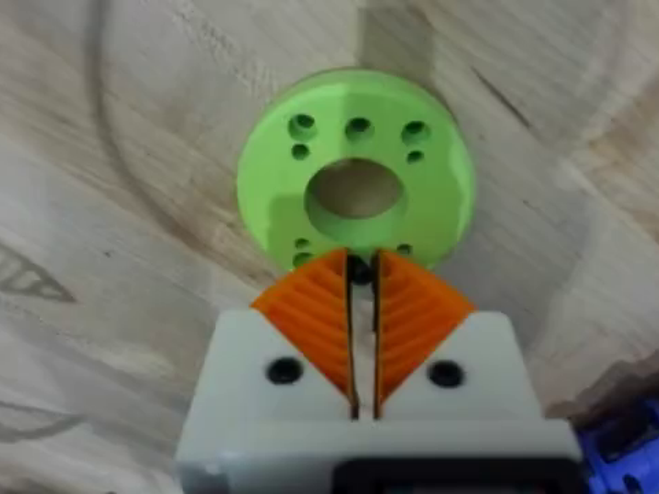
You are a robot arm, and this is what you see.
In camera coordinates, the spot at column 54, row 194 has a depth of 219 millimeters.
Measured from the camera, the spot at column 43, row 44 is 181 millimeters away.
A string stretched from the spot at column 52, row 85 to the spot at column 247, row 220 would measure 87 millimeters.
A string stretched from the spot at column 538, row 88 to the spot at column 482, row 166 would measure 35 millimeters.
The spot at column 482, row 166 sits 193 millimeters from the camera.
